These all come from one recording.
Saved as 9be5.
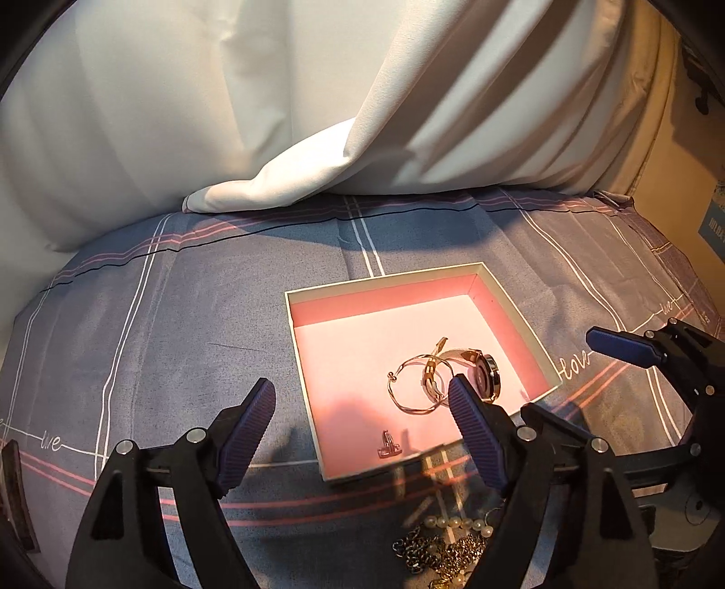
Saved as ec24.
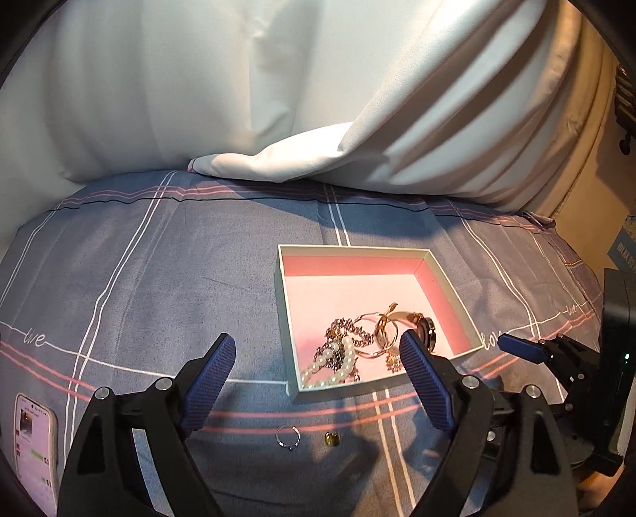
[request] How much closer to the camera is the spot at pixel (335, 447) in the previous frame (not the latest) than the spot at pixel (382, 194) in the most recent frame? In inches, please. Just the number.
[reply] 10.2
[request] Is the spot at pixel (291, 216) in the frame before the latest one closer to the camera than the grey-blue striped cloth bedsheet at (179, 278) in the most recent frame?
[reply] no
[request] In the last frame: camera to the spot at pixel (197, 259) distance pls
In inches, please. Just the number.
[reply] 10.7
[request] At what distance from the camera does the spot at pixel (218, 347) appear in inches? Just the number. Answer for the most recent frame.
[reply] 3.8
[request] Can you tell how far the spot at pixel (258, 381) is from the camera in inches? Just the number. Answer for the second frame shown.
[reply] 7.5
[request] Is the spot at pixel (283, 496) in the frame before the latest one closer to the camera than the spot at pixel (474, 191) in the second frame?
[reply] yes
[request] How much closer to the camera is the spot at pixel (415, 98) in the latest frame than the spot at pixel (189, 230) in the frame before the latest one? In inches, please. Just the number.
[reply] 4.8
